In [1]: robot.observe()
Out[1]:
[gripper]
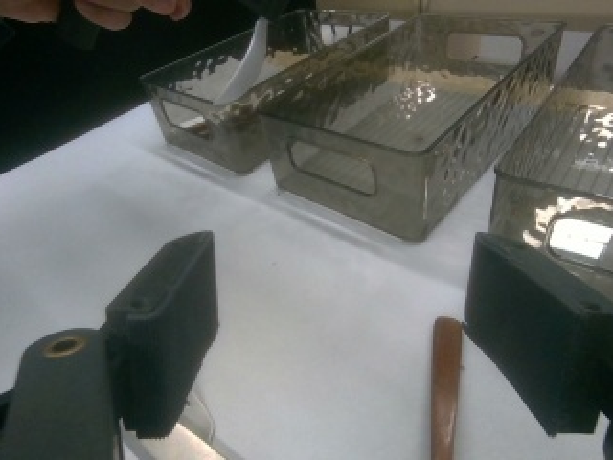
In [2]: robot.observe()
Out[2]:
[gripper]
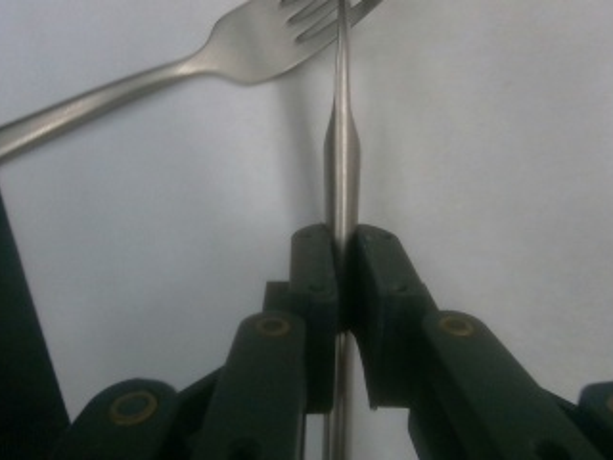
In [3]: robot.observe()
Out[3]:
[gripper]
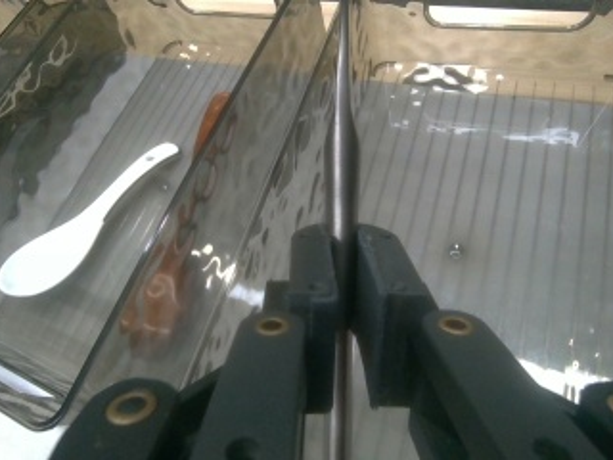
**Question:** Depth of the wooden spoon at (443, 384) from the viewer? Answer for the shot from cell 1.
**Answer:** ~21.3 cm

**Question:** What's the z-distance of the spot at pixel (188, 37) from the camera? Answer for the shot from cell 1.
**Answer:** ~67.6 cm

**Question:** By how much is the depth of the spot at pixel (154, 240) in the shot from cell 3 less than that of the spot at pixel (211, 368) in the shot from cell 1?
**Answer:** 8.4 cm

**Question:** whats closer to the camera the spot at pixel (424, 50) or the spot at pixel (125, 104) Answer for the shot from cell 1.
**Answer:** the spot at pixel (424, 50)

